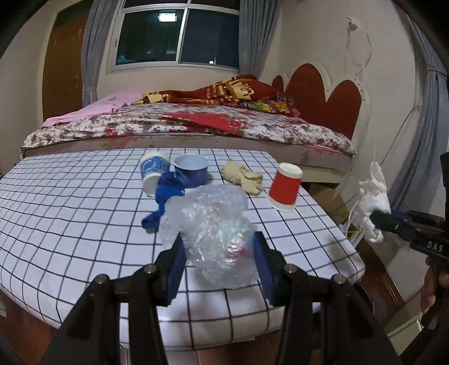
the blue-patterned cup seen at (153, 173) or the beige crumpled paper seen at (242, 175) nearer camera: blue-patterned cup
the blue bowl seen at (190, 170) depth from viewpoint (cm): 34
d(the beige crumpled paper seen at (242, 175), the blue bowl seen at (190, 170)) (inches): 5
